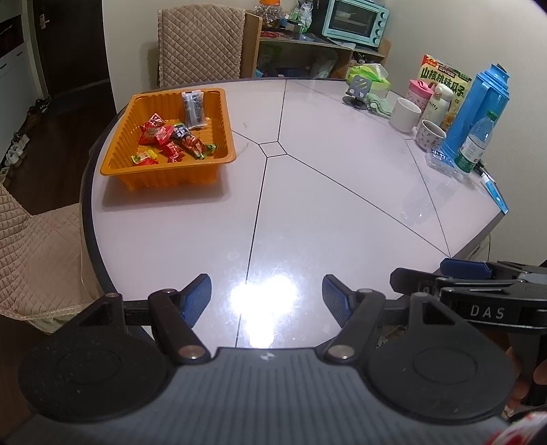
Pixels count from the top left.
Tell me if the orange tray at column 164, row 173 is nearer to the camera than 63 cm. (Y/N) Y
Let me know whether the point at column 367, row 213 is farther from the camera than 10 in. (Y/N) Y
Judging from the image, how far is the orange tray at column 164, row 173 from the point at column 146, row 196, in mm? 59 mm
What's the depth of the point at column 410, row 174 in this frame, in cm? Maybe 54.1 cm.
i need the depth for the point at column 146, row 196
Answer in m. 0.397 m, roughly.
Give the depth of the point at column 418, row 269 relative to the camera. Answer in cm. Somewhere near 38.0 cm.
